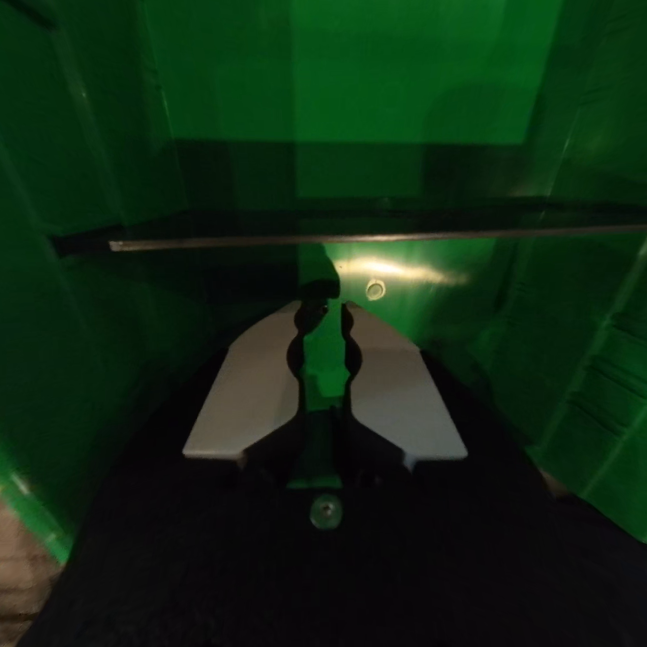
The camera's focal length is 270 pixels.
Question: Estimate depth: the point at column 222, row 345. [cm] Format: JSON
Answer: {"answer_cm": 15.5}

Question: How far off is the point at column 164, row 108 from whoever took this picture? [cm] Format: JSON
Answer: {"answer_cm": 10.4}

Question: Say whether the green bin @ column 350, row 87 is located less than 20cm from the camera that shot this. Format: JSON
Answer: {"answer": true}

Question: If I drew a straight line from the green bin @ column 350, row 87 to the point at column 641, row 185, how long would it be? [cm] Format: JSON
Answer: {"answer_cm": 12.3}

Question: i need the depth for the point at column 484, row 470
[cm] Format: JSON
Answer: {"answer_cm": 6.0}

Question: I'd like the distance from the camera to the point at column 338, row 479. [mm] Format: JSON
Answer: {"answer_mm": 164}

